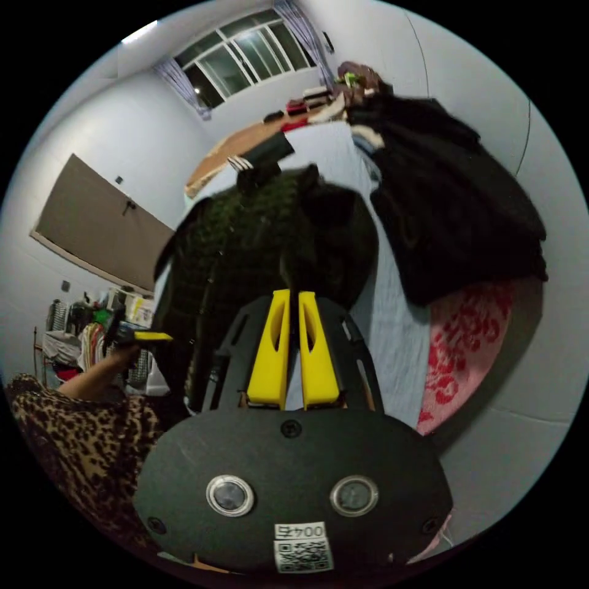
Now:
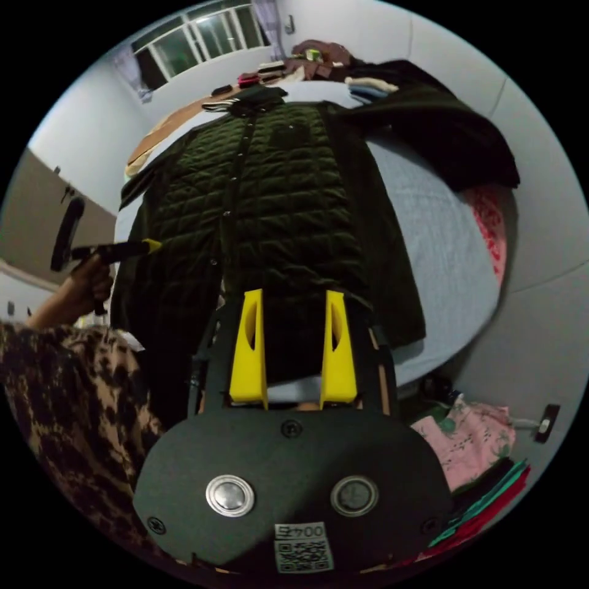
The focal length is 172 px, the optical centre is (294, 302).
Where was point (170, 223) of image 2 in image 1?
[177, 294]
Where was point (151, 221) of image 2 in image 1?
[170, 284]
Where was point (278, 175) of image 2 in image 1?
[240, 275]
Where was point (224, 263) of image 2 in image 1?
[194, 346]
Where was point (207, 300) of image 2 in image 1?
[183, 365]
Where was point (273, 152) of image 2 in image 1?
[247, 243]
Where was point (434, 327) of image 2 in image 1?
hidden
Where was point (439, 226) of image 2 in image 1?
[391, 355]
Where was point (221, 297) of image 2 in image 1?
[190, 367]
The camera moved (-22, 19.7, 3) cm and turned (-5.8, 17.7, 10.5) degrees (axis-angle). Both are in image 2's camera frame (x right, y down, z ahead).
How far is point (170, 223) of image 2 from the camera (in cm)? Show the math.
Same point in image 1: (177, 294)
Lens distortion: too large to triangulate
Depth by eye ≈ 31.2 cm
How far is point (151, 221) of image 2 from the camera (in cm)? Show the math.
Same point in image 1: (170, 284)
Lens distortion: too large to triangulate
Depth by eye ≈ 32.7 cm
